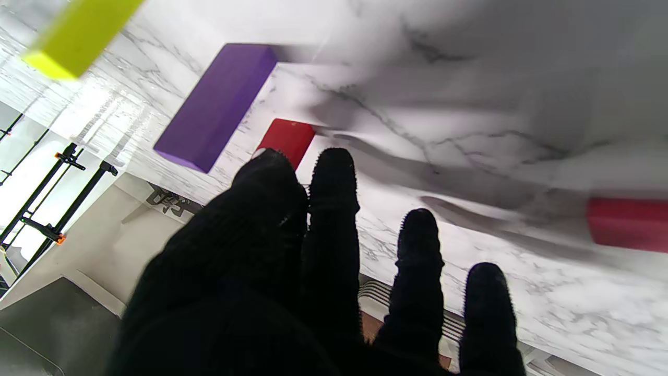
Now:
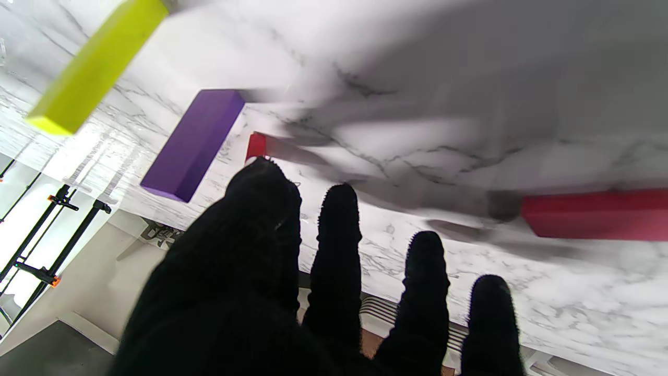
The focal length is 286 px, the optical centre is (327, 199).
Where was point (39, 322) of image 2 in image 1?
[44, 278]
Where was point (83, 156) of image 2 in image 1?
[91, 114]
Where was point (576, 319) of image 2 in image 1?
[595, 326]
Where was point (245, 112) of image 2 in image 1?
[275, 73]
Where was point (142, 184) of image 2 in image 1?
[155, 149]
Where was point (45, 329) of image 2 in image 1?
[50, 284]
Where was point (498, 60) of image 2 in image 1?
[632, 22]
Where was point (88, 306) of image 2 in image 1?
[92, 266]
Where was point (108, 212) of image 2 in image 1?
[115, 174]
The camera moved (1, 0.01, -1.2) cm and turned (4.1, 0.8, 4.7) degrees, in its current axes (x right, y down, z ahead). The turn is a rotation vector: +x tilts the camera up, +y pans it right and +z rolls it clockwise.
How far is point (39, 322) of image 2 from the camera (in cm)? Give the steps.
In image 1: (44, 278)
Lens distortion: too large to triangulate
Estimated depth ≈ 73.3 cm
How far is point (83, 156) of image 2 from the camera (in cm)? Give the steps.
In image 1: (91, 114)
Lens distortion: small
With the camera's turn undone = (91, 114) rotated by (-4.1, -0.8, -4.7) degrees = (83, 154)
Disparity in y = 154 − 156 = -2 px, too small to triangulate
Estimated depth ≈ 32.0 cm
